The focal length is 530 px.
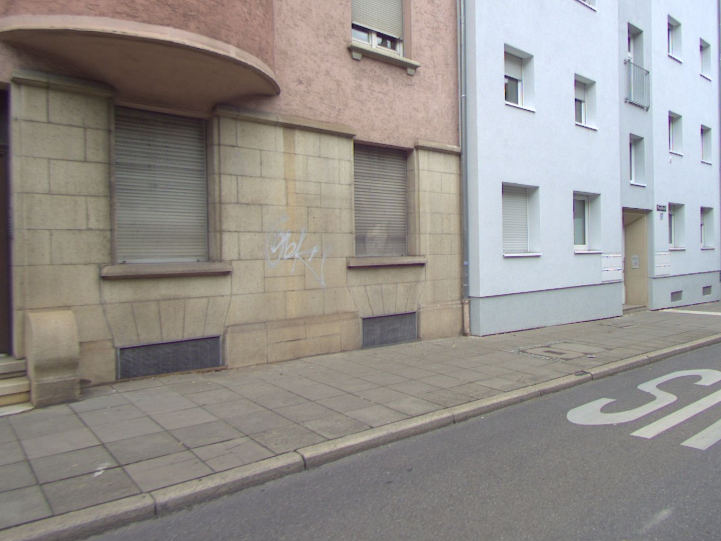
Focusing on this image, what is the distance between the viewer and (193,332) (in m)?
6.75

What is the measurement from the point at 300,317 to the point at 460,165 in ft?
14.7

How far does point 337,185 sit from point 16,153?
4.20 m

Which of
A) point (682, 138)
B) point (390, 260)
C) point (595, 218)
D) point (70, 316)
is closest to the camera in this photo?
point (70, 316)

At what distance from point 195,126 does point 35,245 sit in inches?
95.9

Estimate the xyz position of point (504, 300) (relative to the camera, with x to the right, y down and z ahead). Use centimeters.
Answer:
(285, 57, 1038)

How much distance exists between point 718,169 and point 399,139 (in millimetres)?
15205

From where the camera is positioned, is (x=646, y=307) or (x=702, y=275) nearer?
(x=646, y=307)

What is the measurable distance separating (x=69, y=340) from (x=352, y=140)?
16.0 feet

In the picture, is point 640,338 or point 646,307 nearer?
point 640,338

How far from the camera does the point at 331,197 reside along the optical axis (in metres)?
8.11

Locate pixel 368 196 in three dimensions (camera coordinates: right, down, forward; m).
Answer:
(0.15, -1.21, 8.94)

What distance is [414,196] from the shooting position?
9.41m

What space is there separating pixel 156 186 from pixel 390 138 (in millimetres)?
3994

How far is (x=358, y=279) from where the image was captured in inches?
335

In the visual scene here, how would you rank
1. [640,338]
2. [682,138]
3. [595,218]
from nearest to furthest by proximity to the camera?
1. [640,338]
2. [595,218]
3. [682,138]

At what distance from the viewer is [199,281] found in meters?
6.80

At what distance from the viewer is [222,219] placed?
6.99 metres

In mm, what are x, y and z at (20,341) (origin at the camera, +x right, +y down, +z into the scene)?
(-3573, 714, 5607)

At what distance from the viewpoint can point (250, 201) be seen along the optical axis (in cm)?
725

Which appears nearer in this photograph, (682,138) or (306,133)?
(306,133)

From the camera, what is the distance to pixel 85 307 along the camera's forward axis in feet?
19.6

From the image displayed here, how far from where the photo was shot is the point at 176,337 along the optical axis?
6.65m
